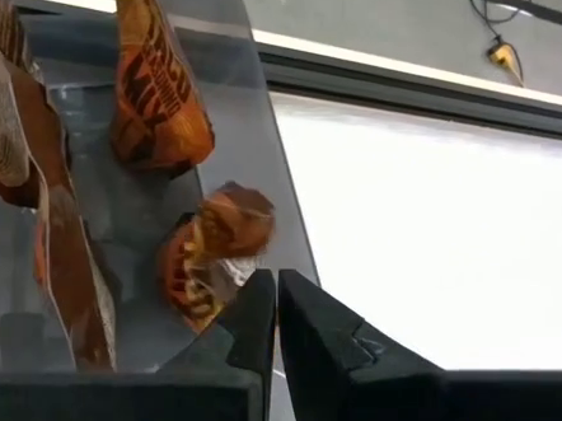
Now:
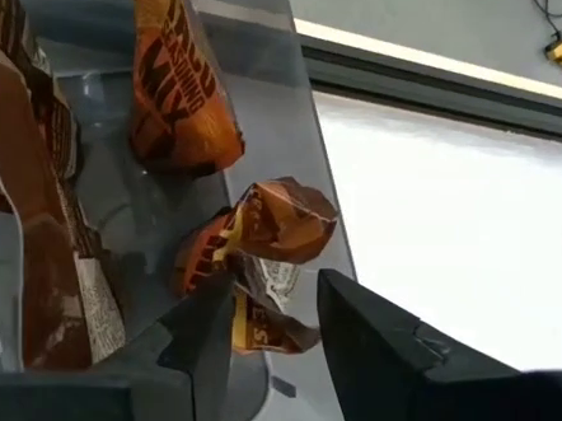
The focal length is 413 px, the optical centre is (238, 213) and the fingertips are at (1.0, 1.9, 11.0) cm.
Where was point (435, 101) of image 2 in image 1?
[385, 96]
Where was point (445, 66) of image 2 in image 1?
[394, 67]
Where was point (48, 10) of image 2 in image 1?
[37, 29]
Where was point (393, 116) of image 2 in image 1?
[348, 112]
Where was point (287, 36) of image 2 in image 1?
[248, 44]
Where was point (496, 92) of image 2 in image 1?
[443, 88]
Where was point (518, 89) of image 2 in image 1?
[463, 86]
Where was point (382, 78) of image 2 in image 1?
[335, 78]
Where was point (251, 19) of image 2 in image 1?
[218, 32]
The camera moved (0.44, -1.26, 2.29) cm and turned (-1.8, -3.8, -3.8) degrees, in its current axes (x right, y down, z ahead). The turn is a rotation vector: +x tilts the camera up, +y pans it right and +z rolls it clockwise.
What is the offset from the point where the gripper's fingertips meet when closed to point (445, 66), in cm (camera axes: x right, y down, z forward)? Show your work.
Match in image 1: (394, 67)
Lens distortion: small
Corrected for the turn = (394, 67) rotated by (1.8, 3.8, 3.8) degrees = (438, 60)
Parallax in x = 438 - 445 = -7 px, too small to triangulate
Estimated depth: about 25.3 cm
Right of the camera: about 12.8 cm
Down from the camera: about -9.1 cm
From the fingertips = (right, down, depth) - fingertips = (12.8, -9.1, 25.3) - (1.0, 1.9, 11.0) = (11.8, -11.0, 14.3) cm
Is that point where the fingertips would close? no
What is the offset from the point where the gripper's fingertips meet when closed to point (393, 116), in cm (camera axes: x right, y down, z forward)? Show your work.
Match in image 1: (348, 112)
Lens distortion: small
Corrected for the turn = (348, 112) rotated by (1.8, 3.8, 3.8) degrees = (386, 105)
Parallax in y = 105 - 116 = -11 px
Pixels from centre = 105 - 213 = -108 px
Depth = (focal length * move down - pixels from centre * move ahead) / parallax = (413 * (-1.26) - (-108) * 2.29) / (-11) = (-520.38 - (-247.32)) / (-11) = -273.06 / (-11) = 24.8 cm
Right of the camera = (x - centre x) * depth / focal length = (393 - 238) * 24.8 / 413 = 9.3 cm
Down from the camera = (y - centre y) * depth / focal length = (116 - 213) * 24.8 / 413 = -5.8 cm
From the fingertips = (right, down, depth) - fingertips = (9.3, -5.8, 24.8) - (1.0, 1.9, 11.0) = (8.3, -7.7, 13.8) cm
Is that point where the fingertips would close? no
